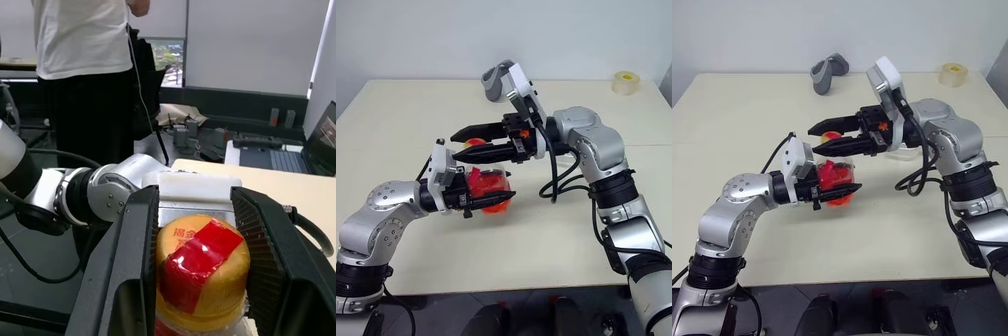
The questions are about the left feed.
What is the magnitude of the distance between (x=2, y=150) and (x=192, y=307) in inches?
9.93

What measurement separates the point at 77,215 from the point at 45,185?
4.9cm

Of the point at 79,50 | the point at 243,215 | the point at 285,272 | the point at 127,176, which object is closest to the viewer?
the point at 285,272

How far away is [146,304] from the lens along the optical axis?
0.06 m

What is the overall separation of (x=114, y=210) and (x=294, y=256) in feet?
0.72

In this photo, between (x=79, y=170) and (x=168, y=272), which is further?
(x=79, y=170)

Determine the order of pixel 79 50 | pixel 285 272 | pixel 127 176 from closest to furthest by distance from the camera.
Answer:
pixel 285 272 → pixel 127 176 → pixel 79 50

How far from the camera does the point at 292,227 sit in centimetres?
7.1

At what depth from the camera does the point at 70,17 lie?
90.2cm

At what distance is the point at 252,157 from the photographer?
3.057ft

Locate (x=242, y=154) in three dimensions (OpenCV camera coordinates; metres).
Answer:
(0.253, -0.044, 0.940)

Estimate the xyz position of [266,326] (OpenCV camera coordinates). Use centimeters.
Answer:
(2.4, 3.9, 6.7)

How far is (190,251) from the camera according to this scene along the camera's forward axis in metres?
0.08

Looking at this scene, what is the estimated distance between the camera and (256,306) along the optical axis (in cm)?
7.2

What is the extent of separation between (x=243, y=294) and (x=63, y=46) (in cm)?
102.8

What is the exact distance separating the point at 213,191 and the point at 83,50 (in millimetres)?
956

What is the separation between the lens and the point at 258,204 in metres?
0.08

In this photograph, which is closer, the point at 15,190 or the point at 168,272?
the point at 168,272

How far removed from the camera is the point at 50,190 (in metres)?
0.30

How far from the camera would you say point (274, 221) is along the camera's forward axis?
7.3cm

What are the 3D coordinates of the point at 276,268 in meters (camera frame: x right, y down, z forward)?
(0.025, 0.023, 0.063)

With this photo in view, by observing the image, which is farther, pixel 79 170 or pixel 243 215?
pixel 79 170
